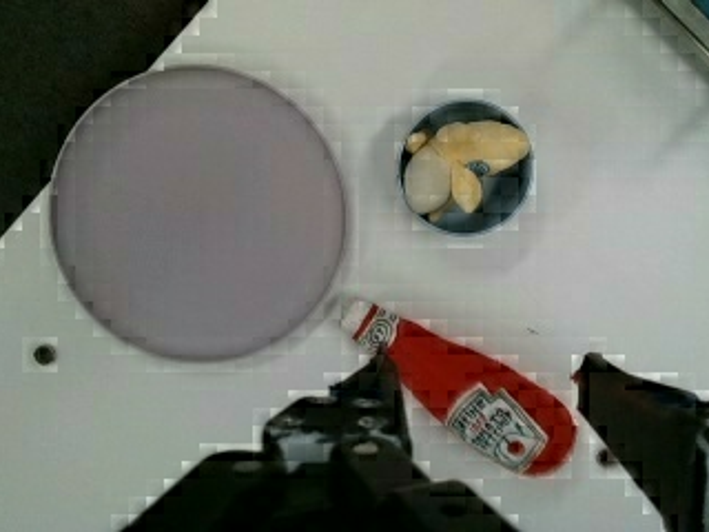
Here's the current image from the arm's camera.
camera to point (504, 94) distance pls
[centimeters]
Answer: It's 59.7 centimeters away.
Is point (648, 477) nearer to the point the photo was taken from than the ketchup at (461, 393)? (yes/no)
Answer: yes
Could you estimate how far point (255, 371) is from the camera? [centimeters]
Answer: About 58.7 centimeters from the camera.
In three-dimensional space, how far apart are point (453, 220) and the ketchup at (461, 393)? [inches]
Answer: ~5.7 inches
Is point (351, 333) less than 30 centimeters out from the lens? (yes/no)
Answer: no
